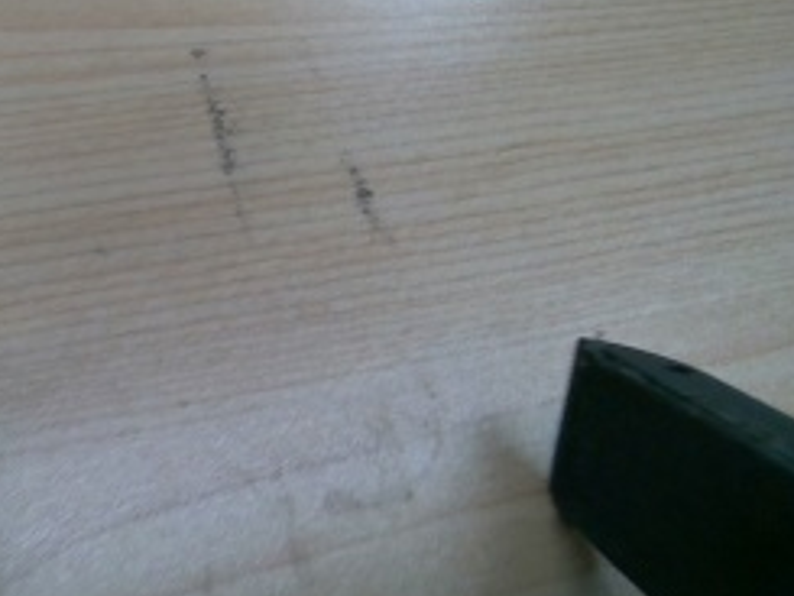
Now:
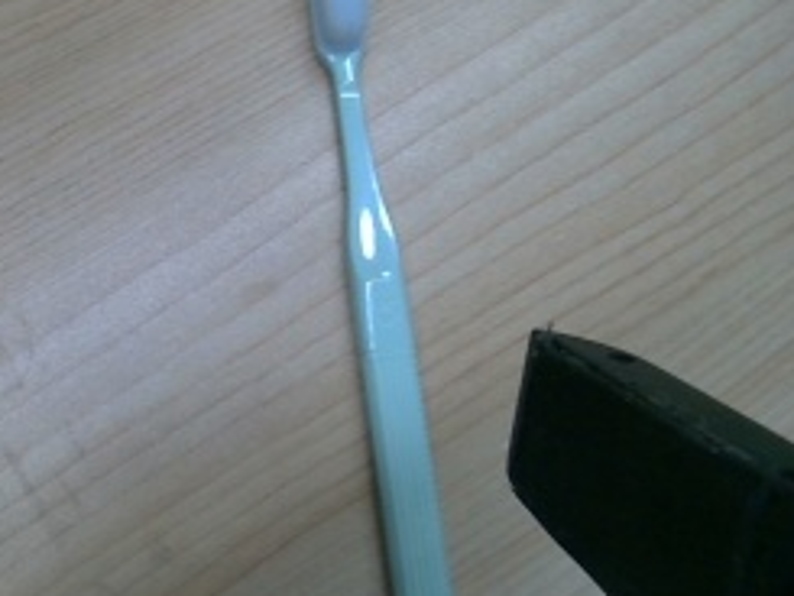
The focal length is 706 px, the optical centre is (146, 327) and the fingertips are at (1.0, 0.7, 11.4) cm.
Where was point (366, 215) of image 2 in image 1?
out of view
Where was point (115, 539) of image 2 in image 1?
out of view
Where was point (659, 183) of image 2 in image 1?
out of view
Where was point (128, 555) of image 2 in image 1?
out of view
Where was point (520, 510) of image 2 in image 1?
out of view
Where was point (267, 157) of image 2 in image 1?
out of view
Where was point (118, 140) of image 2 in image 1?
[613, 185]
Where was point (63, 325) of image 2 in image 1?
[499, 419]
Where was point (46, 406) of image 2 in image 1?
[450, 549]
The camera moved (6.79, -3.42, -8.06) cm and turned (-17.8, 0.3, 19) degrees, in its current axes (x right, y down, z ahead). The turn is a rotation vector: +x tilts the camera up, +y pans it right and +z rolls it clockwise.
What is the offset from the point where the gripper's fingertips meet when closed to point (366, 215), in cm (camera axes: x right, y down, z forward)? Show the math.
In image 1: out of view, so can't triangulate
Depth by eye ≈ 17.0 cm
Right of the camera = (x - centre x) * depth / focal length = (366 - 146) * 17.0 / 706 = 5.3 cm
Down from the camera = (y - centre y) * depth / focal length = (215 - 327) * 17.0 / 706 = -2.7 cm
From the fingertips = (right, down, depth) - fingertips = (5.3, -2.7, 17.0) - (1.0, 0.7, 11.4) = (4.3, -3.4, 5.6) cm
If I closed now, would that point be between the fingertips? no
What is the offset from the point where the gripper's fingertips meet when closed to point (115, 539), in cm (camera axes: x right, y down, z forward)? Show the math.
In image 1: out of view, so can't triangulate
Depth by eye ≈ 17.1 cm
Right of the camera = (x - centre x) * depth / focal length = (115 - 146) * 17.1 / 706 = -0.8 cm
Down from the camera = (y - centre y) * depth / focal length = (539 - 327) * 17.1 / 706 = 5.1 cm
From the fingertips = (right, down, depth) - fingertips = (-0.8, 5.1, 17.1) - (1.0, 0.7, 11.4) = (-1.8, 4.4, 5.7) cm
If I closed now, would that point be between the fingertips? no
